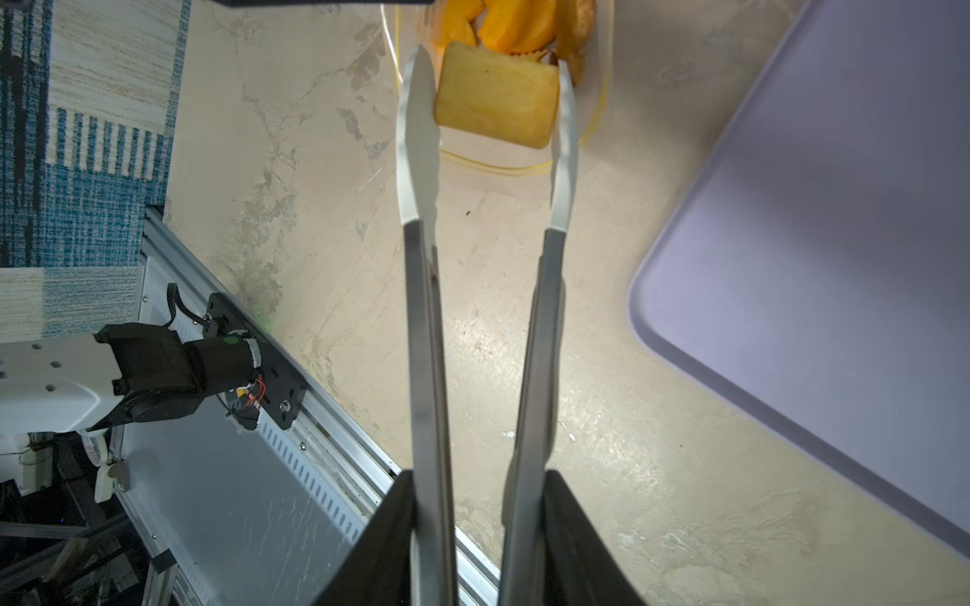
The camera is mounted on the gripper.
Input: how to center the jaws on the lilac tray at pixel (x=799, y=289)? left or right, up or down, how much
Output: right: 17.9 cm, then up: 0.7 cm
Input: From this vantage point, how far off is the lilac tray at pixel (x=799, y=289)?
Output: ~19.3 cm
